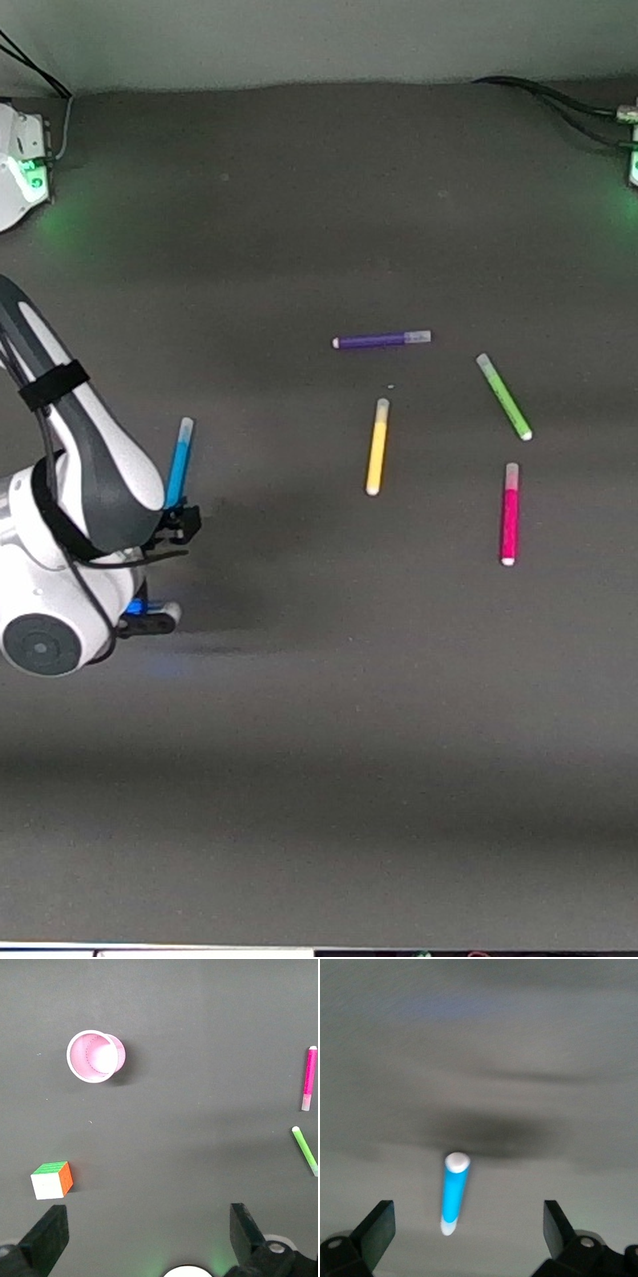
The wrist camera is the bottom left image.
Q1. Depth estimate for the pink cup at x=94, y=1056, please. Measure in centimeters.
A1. 57.3cm or so.

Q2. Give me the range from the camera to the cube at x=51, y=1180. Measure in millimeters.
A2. Around 600mm.

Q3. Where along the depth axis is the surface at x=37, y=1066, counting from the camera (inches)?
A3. It's about 23.3in away.

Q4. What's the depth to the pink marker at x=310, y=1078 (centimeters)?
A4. Approximately 55.8cm.

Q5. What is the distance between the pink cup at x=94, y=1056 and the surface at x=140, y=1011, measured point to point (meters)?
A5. Roughly 0.129m.

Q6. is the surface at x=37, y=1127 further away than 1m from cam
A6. no

